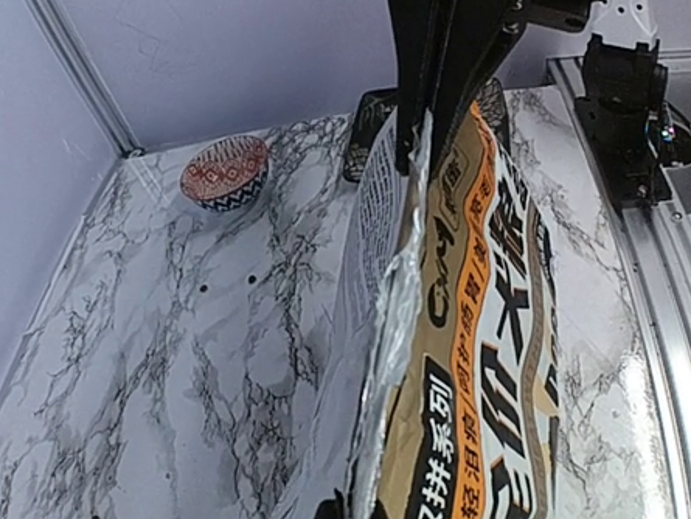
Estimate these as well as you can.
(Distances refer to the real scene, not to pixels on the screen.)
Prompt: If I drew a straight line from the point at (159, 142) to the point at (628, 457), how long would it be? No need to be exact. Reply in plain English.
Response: I get 858 mm.

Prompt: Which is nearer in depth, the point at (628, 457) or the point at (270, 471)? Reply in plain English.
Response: Looks like the point at (628, 457).

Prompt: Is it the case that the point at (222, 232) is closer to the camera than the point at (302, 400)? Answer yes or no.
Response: no

